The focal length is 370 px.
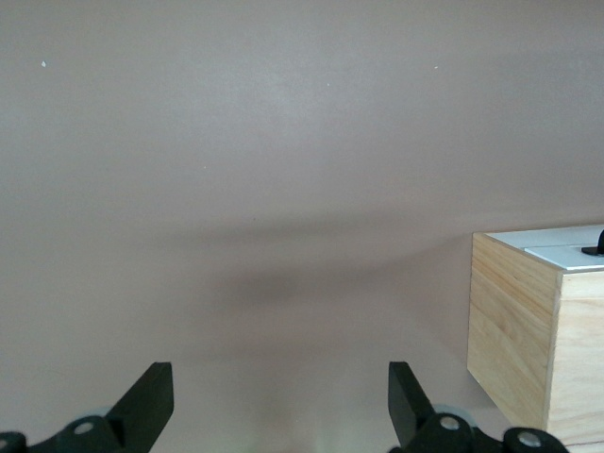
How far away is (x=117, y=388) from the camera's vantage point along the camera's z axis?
64.1 cm

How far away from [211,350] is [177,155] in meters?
0.33

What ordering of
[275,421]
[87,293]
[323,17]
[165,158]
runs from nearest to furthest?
[323,17] < [165,158] < [87,293] < [275,421]

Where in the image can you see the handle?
[595, 249]

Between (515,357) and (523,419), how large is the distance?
0.269 ft

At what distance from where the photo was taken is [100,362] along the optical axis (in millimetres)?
628

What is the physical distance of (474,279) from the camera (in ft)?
2.01

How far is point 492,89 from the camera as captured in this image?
0.55 metres

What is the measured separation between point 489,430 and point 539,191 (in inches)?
18.15

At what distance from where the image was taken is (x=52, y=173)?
551 millimetres

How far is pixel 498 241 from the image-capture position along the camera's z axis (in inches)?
21.69

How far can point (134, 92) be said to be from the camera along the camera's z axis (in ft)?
1.74

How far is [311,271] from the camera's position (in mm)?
607

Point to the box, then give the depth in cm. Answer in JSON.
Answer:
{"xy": [514, 326], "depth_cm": 50.6}

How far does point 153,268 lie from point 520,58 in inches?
25.78

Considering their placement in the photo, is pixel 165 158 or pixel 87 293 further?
pixel 87 293

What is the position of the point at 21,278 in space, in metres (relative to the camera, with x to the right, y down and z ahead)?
(-0.459, 0.078, 0.587)

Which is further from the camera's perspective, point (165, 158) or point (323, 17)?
point (165, 158)

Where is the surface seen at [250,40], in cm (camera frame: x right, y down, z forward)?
(-7.8, -27.4, 52.2)
